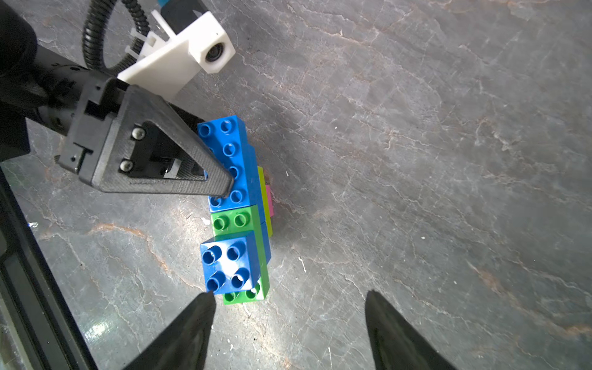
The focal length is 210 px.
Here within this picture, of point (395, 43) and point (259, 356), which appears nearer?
point (259, 356)

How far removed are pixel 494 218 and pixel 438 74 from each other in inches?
5.86

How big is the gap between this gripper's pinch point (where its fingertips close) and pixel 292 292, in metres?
0.13

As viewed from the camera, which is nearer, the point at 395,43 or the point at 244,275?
the point at 244,275

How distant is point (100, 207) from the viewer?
25.2 cm

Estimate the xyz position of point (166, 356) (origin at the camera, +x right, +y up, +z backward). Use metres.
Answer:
(-0.036, -0.047, -0.061)

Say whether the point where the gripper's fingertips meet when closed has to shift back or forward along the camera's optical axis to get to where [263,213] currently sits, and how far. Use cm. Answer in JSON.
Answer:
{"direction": "forward", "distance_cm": 8.0}

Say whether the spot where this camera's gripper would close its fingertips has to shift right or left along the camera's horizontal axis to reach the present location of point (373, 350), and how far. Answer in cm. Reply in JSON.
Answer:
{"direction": "right", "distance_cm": 3.5}

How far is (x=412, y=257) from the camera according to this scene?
20.6cm

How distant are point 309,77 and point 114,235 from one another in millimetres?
287

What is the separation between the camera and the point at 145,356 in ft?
0.20

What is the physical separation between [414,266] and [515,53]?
0.765 feet

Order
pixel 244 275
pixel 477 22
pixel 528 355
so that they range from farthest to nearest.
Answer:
pixel 477 22, pixel 528 355, pixel 244 275

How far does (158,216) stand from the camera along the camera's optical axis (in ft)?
0.79

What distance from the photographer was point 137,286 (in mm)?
235

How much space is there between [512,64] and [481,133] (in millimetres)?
77

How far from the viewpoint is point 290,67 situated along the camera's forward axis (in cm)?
24.4

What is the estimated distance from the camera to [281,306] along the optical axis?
215 millimetres

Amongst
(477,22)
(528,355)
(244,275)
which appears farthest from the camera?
(477,22)

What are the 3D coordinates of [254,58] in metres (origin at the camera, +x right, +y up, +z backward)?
(-0.044, 0.143, -0.251)

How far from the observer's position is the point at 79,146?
130 mm

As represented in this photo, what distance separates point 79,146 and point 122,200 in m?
0.14

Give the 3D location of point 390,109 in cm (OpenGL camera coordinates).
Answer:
(10.8, 7.6, -22.5)

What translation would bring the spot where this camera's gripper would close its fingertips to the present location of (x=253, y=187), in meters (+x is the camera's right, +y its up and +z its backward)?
(-0.029, 0.048, -0.066)

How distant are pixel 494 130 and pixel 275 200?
0.23 metres

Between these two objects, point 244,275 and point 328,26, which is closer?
point 244,275

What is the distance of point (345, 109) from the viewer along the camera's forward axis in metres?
0.23
